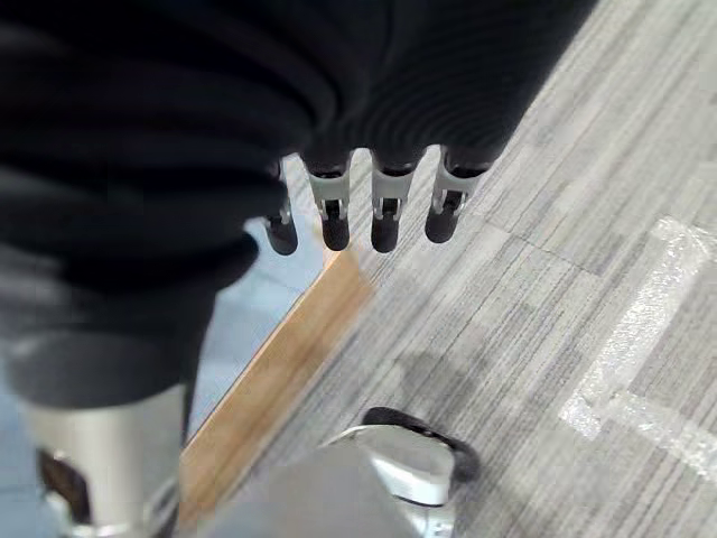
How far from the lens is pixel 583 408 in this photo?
54.1 centimetres

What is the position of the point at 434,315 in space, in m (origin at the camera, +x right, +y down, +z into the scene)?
(0.170, 0.054, 0.647)

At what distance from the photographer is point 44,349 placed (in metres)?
0.050

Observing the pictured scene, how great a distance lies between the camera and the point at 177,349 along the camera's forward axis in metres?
0.062

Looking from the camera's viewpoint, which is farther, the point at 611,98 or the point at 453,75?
the point at 611,98

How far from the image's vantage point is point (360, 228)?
74.0 centimetres

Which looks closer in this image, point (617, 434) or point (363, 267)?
point (617, 434)

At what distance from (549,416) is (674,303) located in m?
0.259

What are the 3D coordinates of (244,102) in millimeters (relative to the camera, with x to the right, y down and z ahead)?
(-13, -24, 47)

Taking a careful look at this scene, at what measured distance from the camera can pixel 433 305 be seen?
0.653 metres

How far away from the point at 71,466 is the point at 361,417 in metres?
0.609

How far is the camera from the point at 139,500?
7.2cm

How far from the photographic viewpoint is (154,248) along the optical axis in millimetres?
51

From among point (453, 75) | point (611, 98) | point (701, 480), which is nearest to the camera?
point (453, 75)

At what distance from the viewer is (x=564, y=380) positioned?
559 millimetres

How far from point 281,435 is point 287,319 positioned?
25.7cm

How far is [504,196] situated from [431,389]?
0.382m

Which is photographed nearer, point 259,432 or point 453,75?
point 453,75

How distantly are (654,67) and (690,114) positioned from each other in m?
0.118

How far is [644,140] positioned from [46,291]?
0.853m

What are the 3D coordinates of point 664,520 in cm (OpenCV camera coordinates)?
(44.1, 31.9, 47.5)

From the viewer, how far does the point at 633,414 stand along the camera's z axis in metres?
0.520

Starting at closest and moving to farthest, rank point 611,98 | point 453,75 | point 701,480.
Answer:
1. point 453,75
2. point 701,480
3. point 611,98
